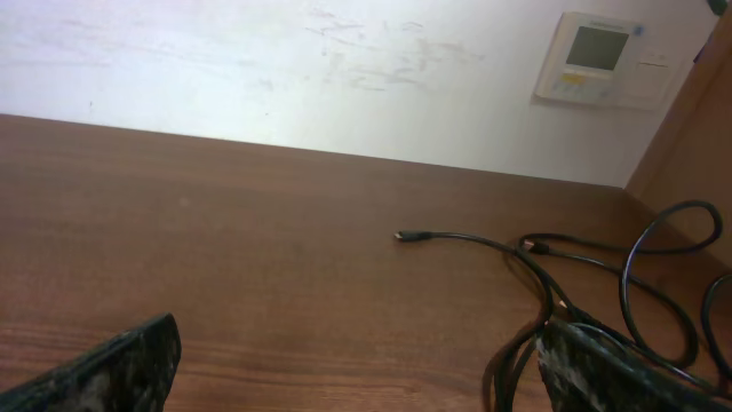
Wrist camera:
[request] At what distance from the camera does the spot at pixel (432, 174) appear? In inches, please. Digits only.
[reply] 24
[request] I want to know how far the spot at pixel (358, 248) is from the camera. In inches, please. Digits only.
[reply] 16
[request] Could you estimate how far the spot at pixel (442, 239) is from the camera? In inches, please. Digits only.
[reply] 18
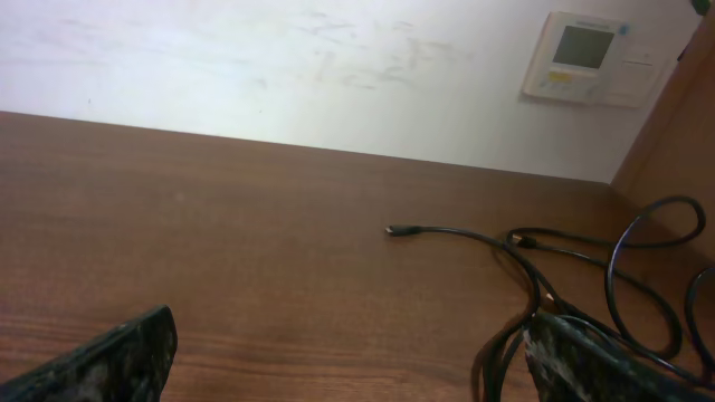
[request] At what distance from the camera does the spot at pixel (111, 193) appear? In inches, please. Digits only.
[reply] 17
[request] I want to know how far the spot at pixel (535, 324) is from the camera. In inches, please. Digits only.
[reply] 4
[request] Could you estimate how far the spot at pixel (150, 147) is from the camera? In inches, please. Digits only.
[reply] 21
